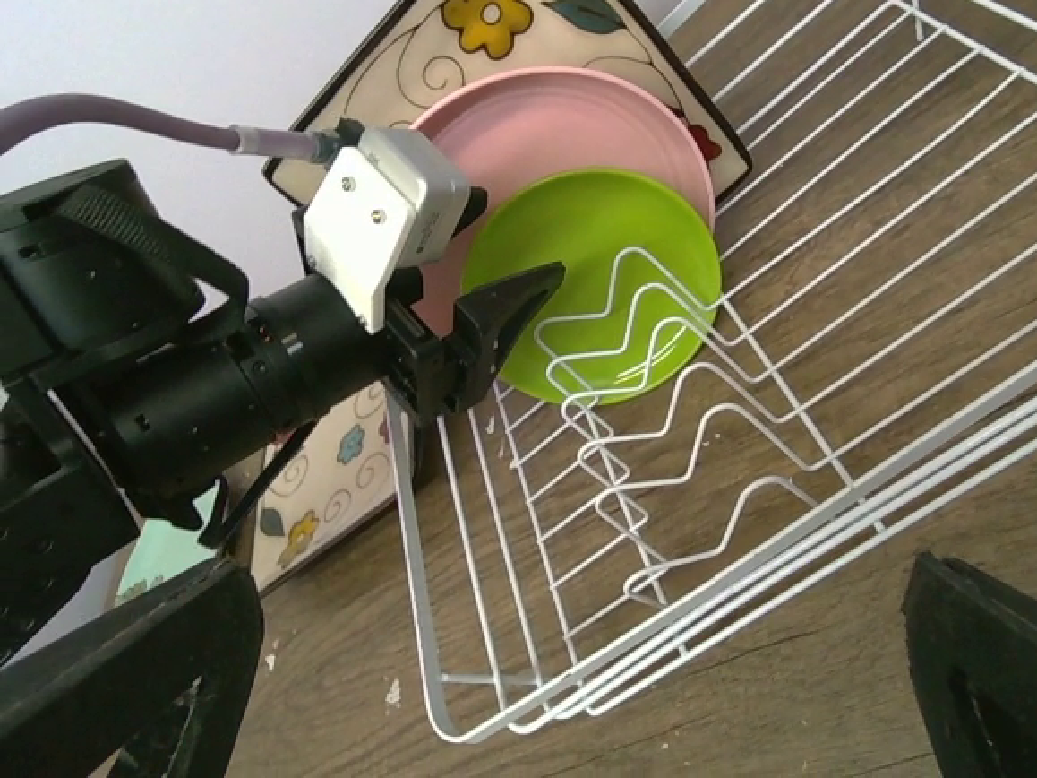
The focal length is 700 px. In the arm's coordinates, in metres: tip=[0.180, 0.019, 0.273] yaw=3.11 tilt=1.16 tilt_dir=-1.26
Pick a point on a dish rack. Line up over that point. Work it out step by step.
Dish rack: at (934, 303)
Where the gripper would land: (994, 750)
Gap right in the image ≈ 0.033 m, ignoring height (the point only appears left of the landing spot because of the viewpoint)
Gap up in the image ≈ 0.197 m
Image right, in the arm's axes = (cos(yaw), sin(yaw)) = (cos(3.11), sin(3.11)) = (-1.000, 0.032)
Image up, in the arm's axes = (-sin(yaw), cos(yaw)) = (-0.032, -1.000)
Move = gap right × image right + gap up × image up = 0.033 × (-1.000, 0.032) + 0.197 × (-0.032, -1.000) = (-0.039, -0.196) m
New position = tip + move = (0.180, 0.019) + (-0.039, -0.196) = (0.141, -0.177) m
Length of the move = √((-0.039)² + (-0.196)²) = 0.200 m
Lined up before moving (within 0.02 m)? 0.200 ≥ 0.02, so no
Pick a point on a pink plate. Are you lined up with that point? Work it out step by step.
Pink plate: at (520, 128)
Where the gripper would land: (994, 750)
Gap right in the image ≈ -0.114 m
Gap up in the image ≈ 0.287 m
Image right, in the arm's axes = (cos(yaw), sin(yaw)) = (cos(3.11), sin(3.11)) = (-1.000, 0.032)
Image up, in the arm's axes = (-sin(yaw), cos(yaw)) = (-0.032, -1.000)
Move = gap right × image right + gap up × image up = -0.114 × (-1.000, 0.032) + 0.287 × (-0.032, -1.000) = (0.105, -0.291) m
New position = tip + move = (0.180, 0.019) + (0.105, -0.291) = (0.285, -0.272) m
Length of the move = √(0.105² + (-0.291)²) = 0.309 m
Lined up (within 0.02 m)? 0.309 ≥ 0.02, so no
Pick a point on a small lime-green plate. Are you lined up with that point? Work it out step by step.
Small lime-green plate: at (575, 217)
Where the gripper would land: (994, 750)
Gap right in the image ≈ -0.112 m
Gap up in the image ≈ 0.256 m
Image right, in the arm's axes = (cos(yaw), sin(yaw)) = (cos(3.11), sin(3.11)) = (-1.000, 0.032)
Image up, in the arm's axes = (-sin(yaw), cos(yaw)) = (-0.032, -1.000)
Move = gap right × image right + gap up × image up = -0.112 × (-1.000, 0.032) + 0.256 × (-0.032, -1.000) = (0.104, -0.260) m
New position = tip + move = (0.180, 0.019) + (0.104, -0.260) = (0.284, -0.241) m
Length of the move = √(0.104² + (-0.260)²) = 0.280 m
Lined up (within 0.02 m)? 0.280 ≥ 0.02, so no
